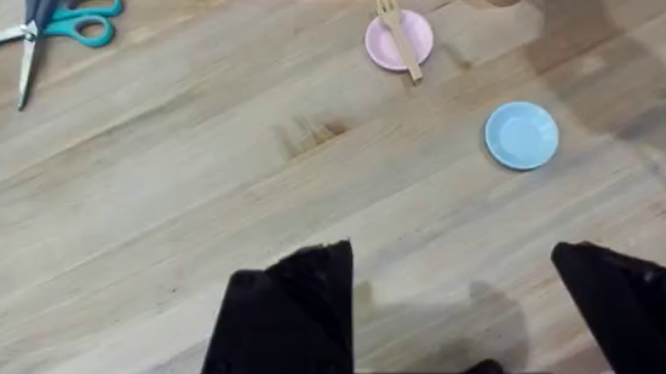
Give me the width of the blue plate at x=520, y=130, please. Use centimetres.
I'd estimate 7.9 centimeters.
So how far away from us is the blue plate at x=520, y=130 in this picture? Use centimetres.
I'd estimate 49.2 centimeters.
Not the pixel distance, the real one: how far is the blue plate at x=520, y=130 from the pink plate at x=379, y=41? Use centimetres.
Around 19.3 centimeters.
